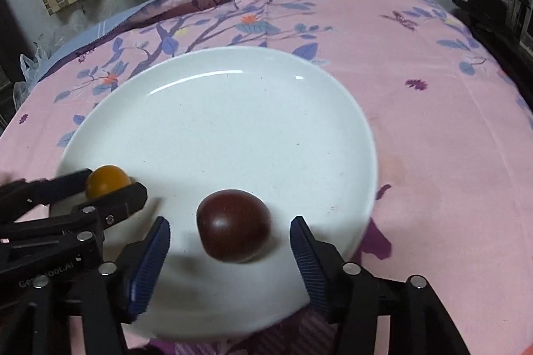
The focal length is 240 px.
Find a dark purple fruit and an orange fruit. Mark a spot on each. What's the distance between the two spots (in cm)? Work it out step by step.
Dark purple fruit: at (233, 225), depth ~ 11.7 cm
Orange fruit: at (107, 182), depth ~ 15.6 cm
Difference across the image ~ 9.0 cm
Depth difference = 15.6 - 11.7 = 3.9 cm
Distance = sqrt(difference across the image**2 + depth difference**2) = sqrt(9.0**2 + 3.9**2) = 9.8 cm
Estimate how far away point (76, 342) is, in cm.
12.1
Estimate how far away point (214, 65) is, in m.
0.24
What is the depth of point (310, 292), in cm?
7.9
